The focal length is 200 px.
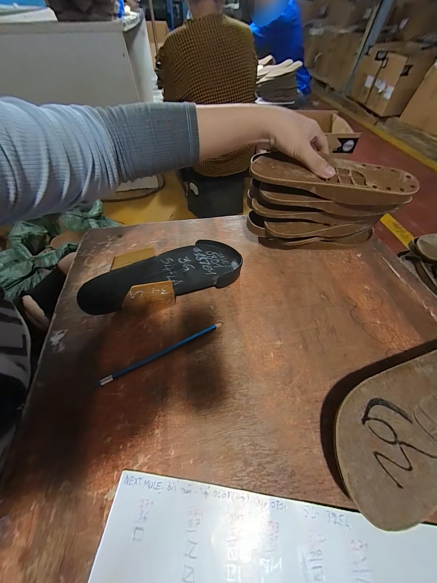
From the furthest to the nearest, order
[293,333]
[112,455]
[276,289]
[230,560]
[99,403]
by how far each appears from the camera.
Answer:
[276,289], [293,333], [99,403], [112,455], [230,560]

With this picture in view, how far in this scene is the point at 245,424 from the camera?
0.22 m

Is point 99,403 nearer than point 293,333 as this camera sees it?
Yes

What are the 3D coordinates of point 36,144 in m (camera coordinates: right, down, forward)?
(-0.173, -0.139, 0.189)

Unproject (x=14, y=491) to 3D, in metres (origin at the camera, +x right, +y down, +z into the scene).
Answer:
(-0.201, 0.196, 0.196)

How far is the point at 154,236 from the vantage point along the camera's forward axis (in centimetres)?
40.6

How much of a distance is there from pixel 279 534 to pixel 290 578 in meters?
0.02

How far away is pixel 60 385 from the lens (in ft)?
0.82

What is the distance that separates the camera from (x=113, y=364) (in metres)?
0.26

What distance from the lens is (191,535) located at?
17.8 cm

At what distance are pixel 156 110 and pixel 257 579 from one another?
49.0cm

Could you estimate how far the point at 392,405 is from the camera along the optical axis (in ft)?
0.67

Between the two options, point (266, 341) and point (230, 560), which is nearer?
point (230, 560)

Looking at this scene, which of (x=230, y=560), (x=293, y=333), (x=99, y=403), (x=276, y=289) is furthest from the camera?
(x=276, y=289)

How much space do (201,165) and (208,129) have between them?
802mm

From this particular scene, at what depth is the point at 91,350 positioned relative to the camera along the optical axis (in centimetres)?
27.5

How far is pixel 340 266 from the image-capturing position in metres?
0.35

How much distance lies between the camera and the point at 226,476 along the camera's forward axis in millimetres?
199

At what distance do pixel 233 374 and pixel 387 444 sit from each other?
16.1cm

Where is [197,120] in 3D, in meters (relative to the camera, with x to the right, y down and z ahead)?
(-0.027, -0.228, 0.265)

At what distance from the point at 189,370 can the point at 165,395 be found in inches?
1.52

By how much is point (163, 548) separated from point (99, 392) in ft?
0.52

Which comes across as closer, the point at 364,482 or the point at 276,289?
the point at 364,482
